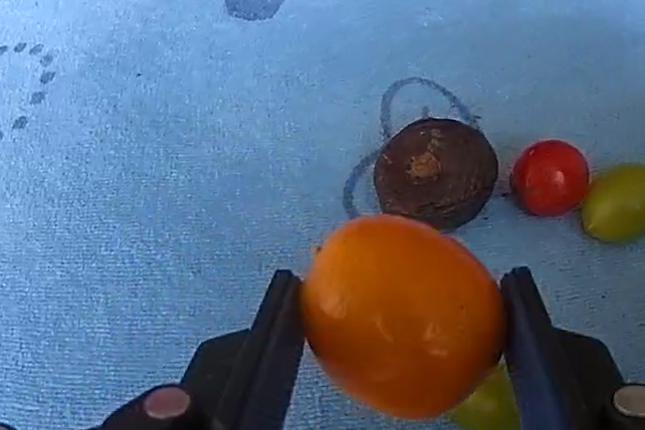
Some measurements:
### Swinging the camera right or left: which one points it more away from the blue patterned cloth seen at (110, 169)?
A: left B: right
B: right

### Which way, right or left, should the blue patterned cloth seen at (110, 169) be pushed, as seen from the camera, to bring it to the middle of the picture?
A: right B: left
A: right

